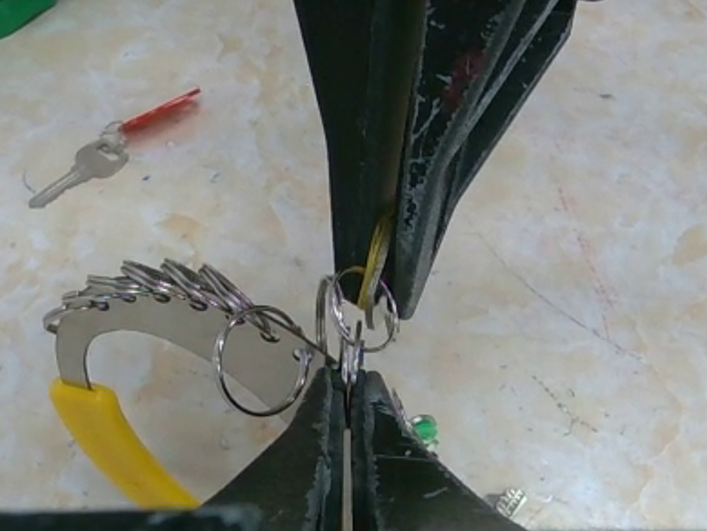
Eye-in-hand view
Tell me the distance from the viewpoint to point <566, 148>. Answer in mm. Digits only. 366
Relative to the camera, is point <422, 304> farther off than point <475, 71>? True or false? true
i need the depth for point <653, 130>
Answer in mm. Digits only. 375
